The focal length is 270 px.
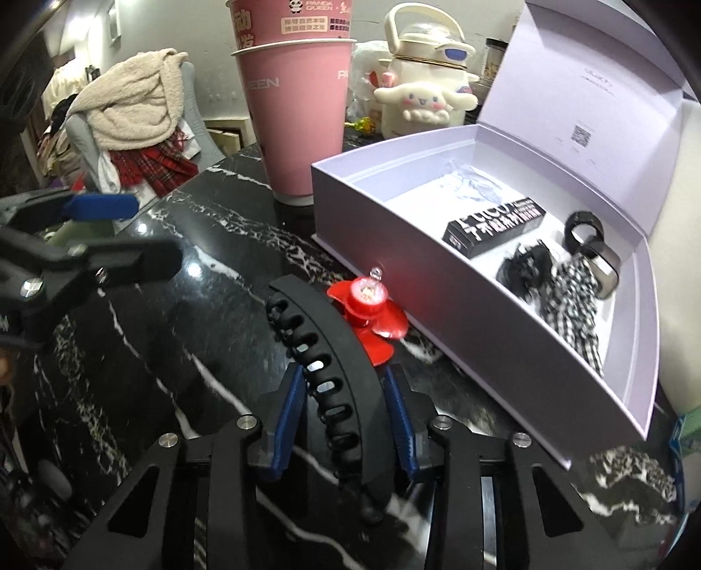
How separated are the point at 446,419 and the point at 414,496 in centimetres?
5.2

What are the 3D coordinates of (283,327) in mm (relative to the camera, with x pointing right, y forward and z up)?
(-31, 135, -14)

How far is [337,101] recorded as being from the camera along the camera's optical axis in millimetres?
149

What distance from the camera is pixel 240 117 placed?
70.6 centimetres

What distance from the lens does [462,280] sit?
0.334 feet

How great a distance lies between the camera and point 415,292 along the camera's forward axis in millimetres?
132

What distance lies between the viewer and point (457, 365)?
0.132m

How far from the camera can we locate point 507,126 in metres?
0.204

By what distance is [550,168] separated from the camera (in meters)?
0.189

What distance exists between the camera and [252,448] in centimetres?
6.9

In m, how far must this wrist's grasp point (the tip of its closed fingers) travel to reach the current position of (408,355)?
0.033

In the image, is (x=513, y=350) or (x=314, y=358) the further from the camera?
(x=314, y=358)

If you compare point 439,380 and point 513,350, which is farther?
point 439,380

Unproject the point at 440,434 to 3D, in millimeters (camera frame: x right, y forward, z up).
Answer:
(29, 71, -41)

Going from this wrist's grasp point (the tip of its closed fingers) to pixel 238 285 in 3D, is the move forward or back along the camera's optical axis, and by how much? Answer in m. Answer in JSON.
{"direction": "forward", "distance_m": 0.035}

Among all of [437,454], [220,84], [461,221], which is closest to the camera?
[437,454]

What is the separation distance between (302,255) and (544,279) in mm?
155

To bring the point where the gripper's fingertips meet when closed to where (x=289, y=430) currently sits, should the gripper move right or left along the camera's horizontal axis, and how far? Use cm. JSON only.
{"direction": "left", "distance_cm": 2.0}

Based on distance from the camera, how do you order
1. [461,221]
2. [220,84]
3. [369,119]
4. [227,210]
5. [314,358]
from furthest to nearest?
[220,84] → [369,119] → [227,210] → [461,221] → [314,358]

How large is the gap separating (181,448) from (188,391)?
6.8 cm

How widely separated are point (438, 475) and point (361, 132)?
0.367m

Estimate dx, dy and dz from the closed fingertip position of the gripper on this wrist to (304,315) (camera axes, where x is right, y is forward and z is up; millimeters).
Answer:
(-21, 1, 29)

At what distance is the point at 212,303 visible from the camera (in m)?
0.155

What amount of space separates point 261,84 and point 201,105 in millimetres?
1011

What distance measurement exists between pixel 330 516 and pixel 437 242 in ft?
0.411

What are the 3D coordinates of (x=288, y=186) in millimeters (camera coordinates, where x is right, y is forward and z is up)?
(-45, 196, 89)

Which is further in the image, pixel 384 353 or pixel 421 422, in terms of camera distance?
pixel 384 353
